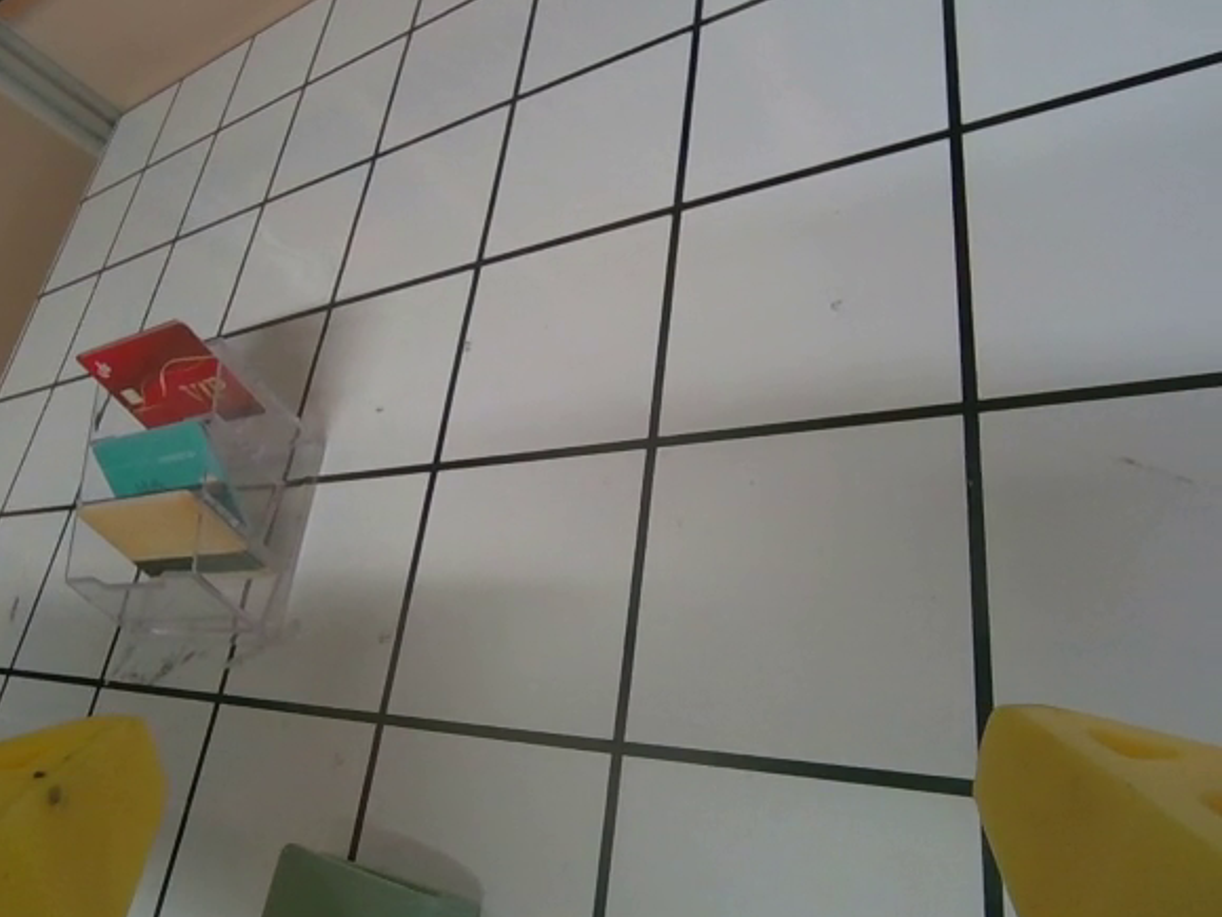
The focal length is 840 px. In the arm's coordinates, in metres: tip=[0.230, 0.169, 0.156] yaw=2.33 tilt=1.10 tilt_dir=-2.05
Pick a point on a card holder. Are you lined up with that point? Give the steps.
Card holder: at (190, 599)
Where the gripper would land, going straight down: (902, 850)
Error right in the image ≈ -0.300 m
Error up in the image ≈ 0.126 m
Image right, in the arm's axes = (cos(yaw), sin(yaw)) = (cos(2.33), sin(2.33)) = (-0.688, 0.725)
Image up, in the arm's axes = (-sin(yaw), cos(yaw)) = (-0.725, -0.688)
Move = error right × image right + error up × image up = -0.300 × (-0.688, 0.725) + 0.126 × (-0.725, -0.688) = (0.115, -0.304) m
Goal = tip + move = (0.230, 0.169) + (0.115, -0.304) = (0.345, -0.135) m
Distance to move = √(0.115² + (-0.304)²) = 0.325 m
Lined up (within 0.02 m)? 0.325 ≥ 0.02, so no
